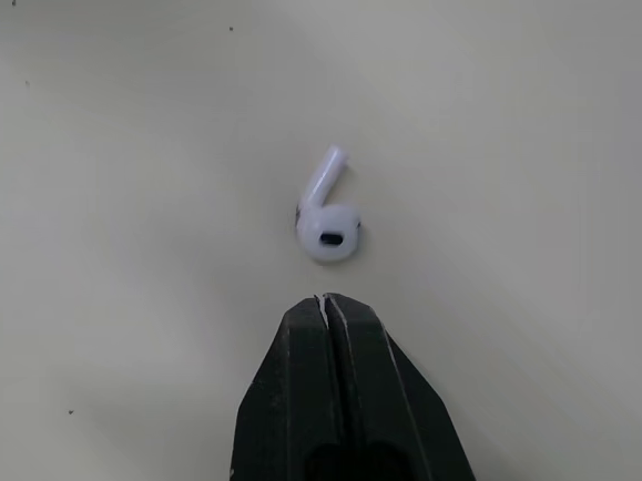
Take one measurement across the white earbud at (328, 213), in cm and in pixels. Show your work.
Real size ≈ 3.0 cm
Endpoints: (328, 152), (328, 261)
Size in pixels = 261 − 152 = 109 px
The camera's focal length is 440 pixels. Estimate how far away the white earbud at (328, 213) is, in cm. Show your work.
Depth = focal length × real size / size in pixels = 440 × 3.0 / 109 = 12.1 cm
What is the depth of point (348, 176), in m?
0.12
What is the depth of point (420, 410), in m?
0.06
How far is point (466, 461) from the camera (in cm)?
5.9
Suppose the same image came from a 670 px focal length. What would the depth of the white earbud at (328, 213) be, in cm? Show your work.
Depth = focal length × real size / size in pixels = 670 × 3.0 / 109 = 18.4 cm
